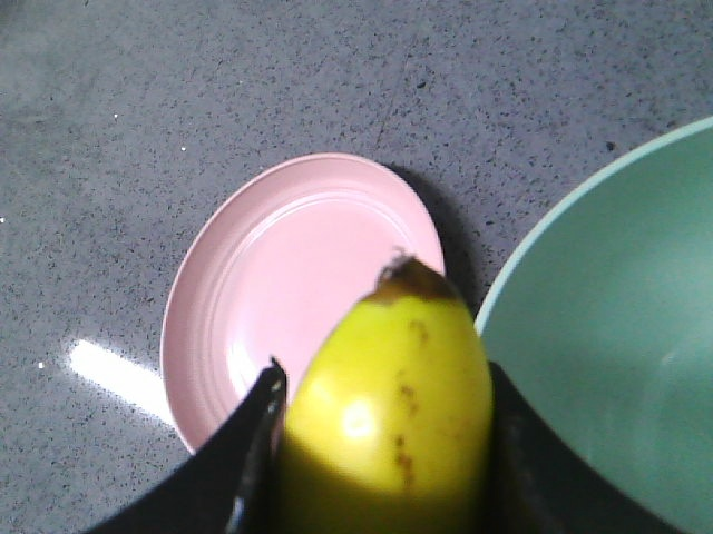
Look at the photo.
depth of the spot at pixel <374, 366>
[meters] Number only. 0.08
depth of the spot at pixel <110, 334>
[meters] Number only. 0.43
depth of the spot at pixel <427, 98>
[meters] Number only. 0.35
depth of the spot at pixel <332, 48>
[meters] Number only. 0.42
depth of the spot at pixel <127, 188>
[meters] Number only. 0.49
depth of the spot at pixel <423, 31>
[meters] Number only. 0.38
